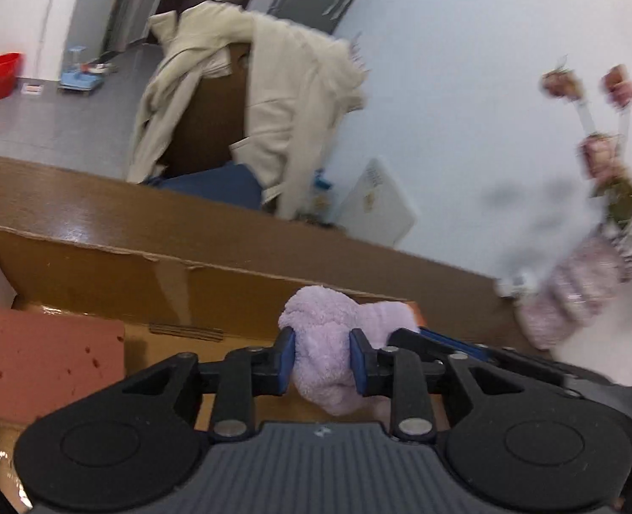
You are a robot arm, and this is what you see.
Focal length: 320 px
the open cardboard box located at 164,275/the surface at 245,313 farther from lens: the surface at 245,313
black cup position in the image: black cup not visible
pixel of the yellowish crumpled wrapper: not in frame
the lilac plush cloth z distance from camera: 0.131m
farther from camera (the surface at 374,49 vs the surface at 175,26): the surface at 374,49
